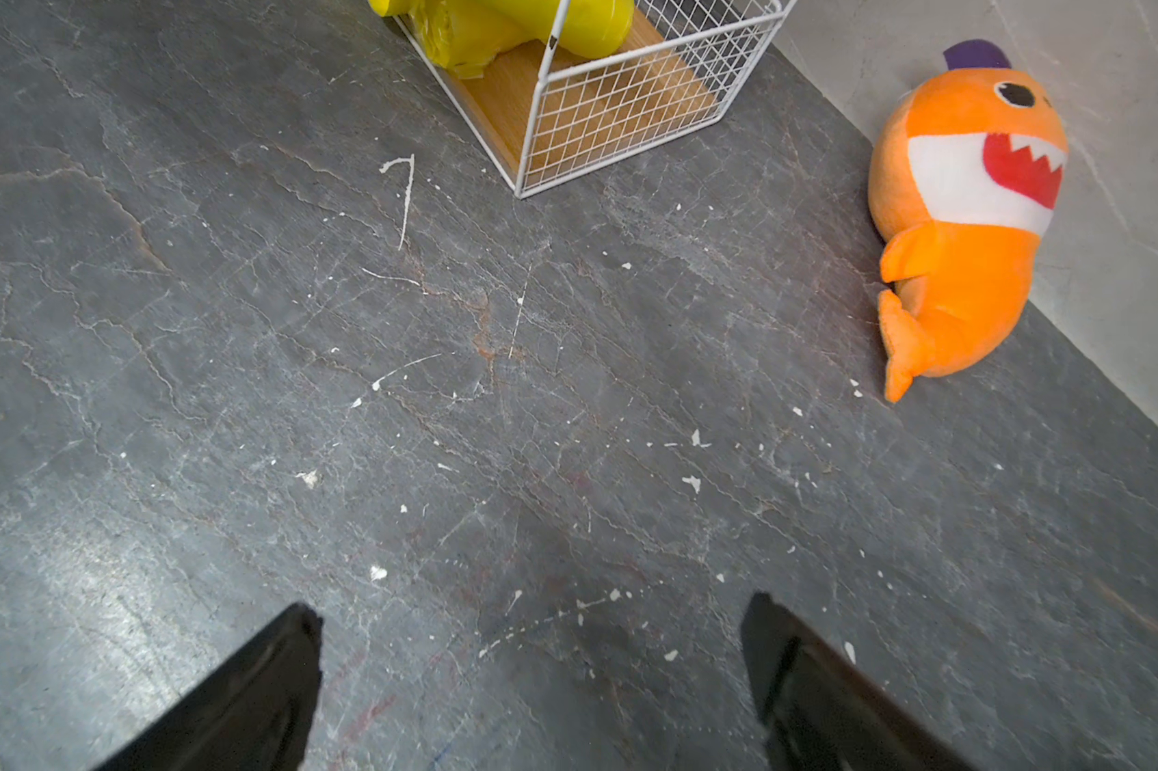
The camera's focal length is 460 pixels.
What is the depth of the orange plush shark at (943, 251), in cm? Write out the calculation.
Physical span: about 23.0 cm
Edge pixels: (903, 394), (1000, 50)
Span in the image = sqrt((1000 - 903)^2 + (394 - 50)^2) = 357 px
Distance from the camera = focal length * physical span / span in the image = 460 * 23.0 / 357 = 29.6 cm
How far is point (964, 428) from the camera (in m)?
0.316
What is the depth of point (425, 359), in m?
0.248
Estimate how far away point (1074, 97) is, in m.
0.333
